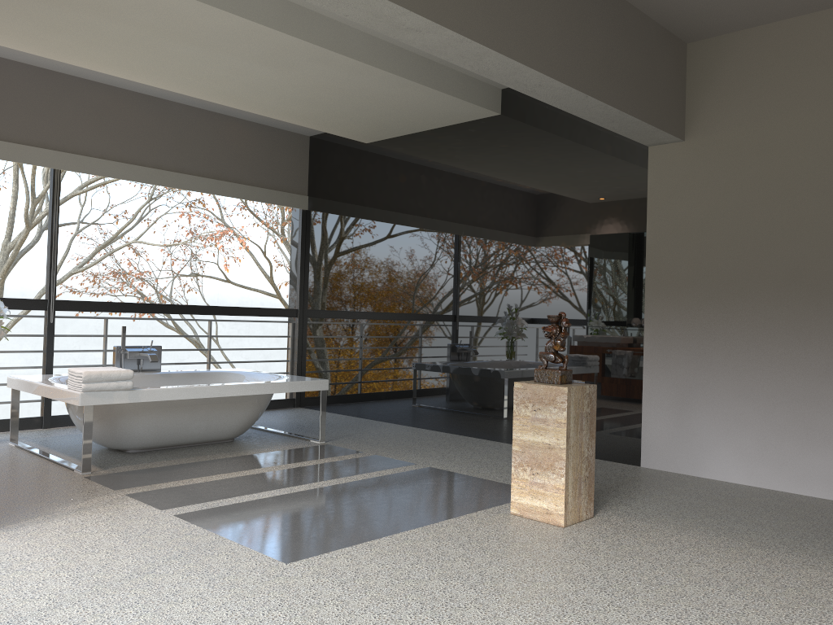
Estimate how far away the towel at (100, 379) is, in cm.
460.9
